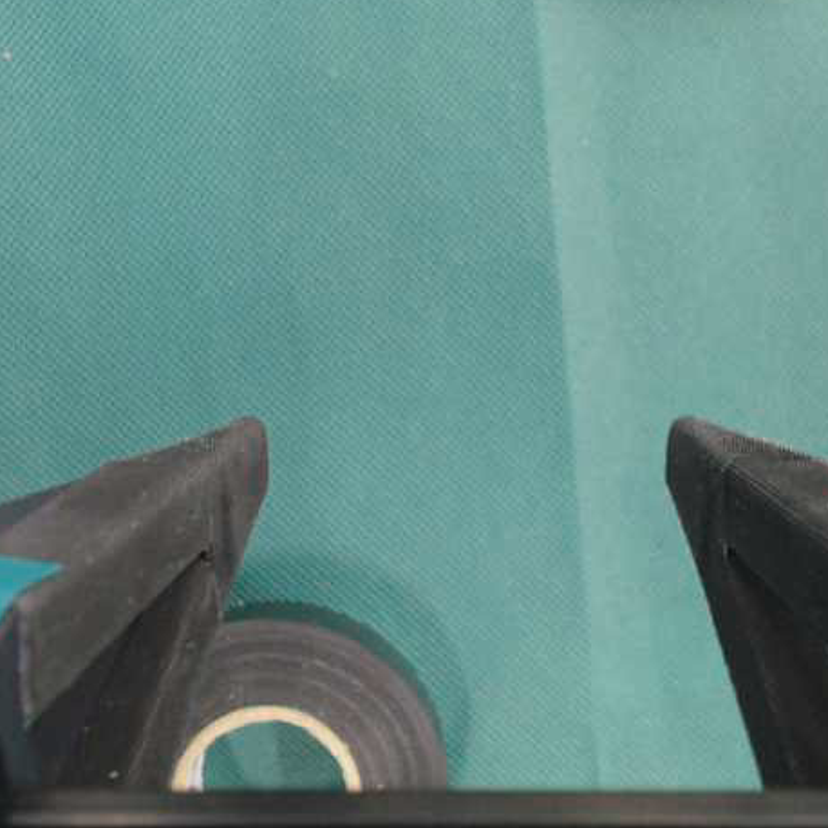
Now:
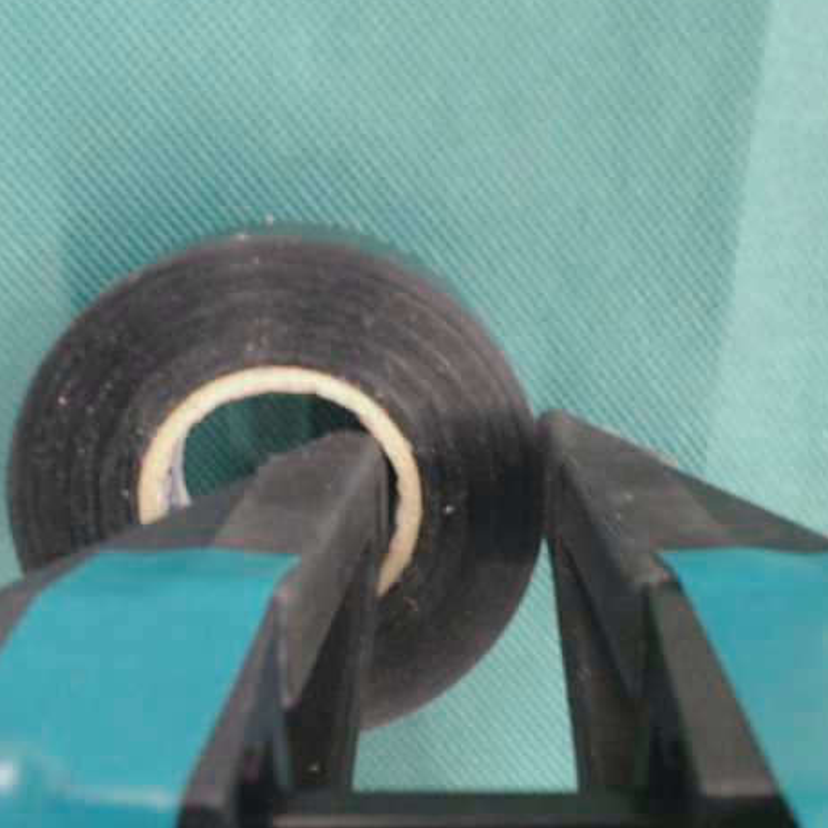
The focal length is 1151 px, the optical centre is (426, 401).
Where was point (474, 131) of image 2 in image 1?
[390, 505]
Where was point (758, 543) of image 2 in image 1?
on the gripper
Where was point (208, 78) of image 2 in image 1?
hidden
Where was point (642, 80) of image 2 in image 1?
[496, 453]
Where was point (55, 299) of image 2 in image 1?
hidden
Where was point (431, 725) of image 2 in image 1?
out of view
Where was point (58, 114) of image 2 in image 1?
hidden
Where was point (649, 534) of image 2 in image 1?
on the gripper
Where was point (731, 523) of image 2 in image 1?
on the gripper
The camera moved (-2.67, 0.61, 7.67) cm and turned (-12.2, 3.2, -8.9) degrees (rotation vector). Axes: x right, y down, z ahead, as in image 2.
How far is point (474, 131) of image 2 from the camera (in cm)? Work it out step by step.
In image 1: (390, 505)
Lens distortion: small
With the camera's turn undone = (390, 505) rotated by (12.2, -3.2, 8.9) degrees = (329, 248)
Parallax in x = 329 - 474 = -145 px
Pixels from centre = 329 - 426 = -97 px
Depth = (focal length * move right - pixels from centre * move ahead) / parallax = (1151 * (-2.67) - (-97) * 7.67) / (-145) = (-3073.17 - (-743.99)) / (-145) = -2329.18 / (-145) = 16.1 cm
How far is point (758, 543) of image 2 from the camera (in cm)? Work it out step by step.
In image 1: it moves with the camera, so can't triangulate
Estimated depth ~ 10.6 cm
